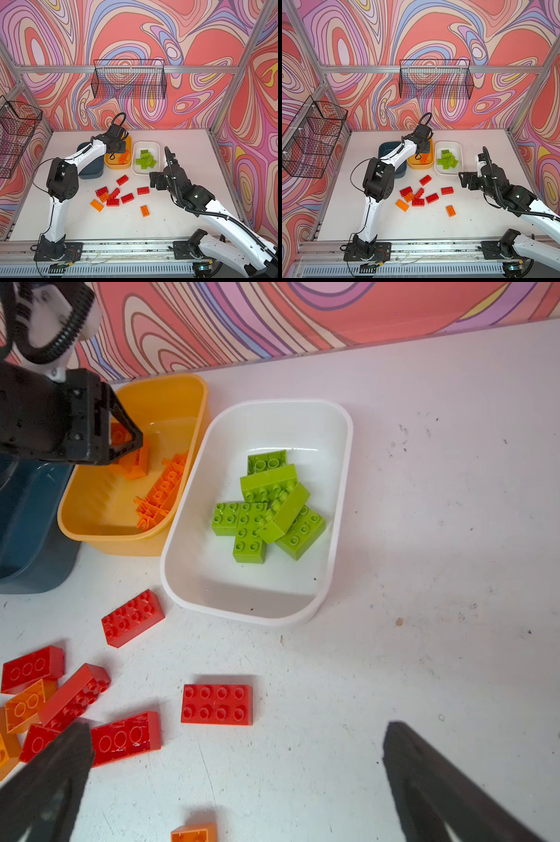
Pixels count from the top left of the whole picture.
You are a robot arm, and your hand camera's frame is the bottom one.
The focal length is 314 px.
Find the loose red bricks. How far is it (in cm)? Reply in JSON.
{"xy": [216, 704], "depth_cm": 28.5}
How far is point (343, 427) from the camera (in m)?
0.332
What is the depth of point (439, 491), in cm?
33.3
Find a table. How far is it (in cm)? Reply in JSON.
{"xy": [482, 524], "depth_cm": 30.9}
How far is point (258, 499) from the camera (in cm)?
36.9
